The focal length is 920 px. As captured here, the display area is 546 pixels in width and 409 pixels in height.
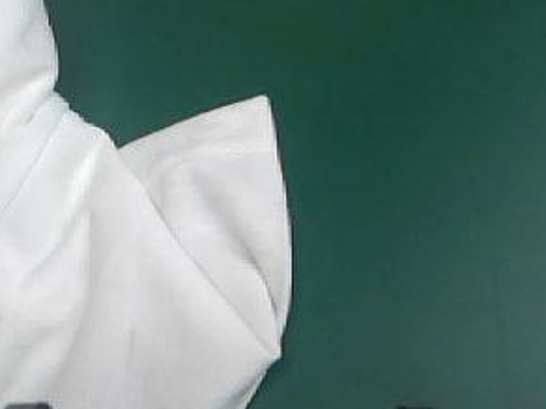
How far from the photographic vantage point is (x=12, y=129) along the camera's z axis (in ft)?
0.864

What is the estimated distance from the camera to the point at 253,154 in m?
0.261

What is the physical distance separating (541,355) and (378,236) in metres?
0.051

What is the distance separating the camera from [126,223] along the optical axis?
0.253m

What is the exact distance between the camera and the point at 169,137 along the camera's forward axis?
0.268 meters

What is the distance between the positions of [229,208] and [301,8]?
6.8 cm

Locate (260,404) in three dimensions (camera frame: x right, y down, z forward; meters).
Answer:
(-0.003, 0.053, 0.243)

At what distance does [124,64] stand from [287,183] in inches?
2.61

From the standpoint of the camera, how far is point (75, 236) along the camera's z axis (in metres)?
0.255

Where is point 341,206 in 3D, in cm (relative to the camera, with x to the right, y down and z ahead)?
(1.9, 0.1, 25.6)

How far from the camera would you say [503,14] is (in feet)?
0.875

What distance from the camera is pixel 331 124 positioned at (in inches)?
10.42

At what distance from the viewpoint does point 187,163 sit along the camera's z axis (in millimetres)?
261

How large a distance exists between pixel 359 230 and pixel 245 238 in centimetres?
3.1

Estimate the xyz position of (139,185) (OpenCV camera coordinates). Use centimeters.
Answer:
(-3.8, -0.5, 25.8)

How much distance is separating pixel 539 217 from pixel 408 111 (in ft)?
0.151

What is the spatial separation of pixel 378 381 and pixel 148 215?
76 millimetres

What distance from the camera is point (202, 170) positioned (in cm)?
25.9
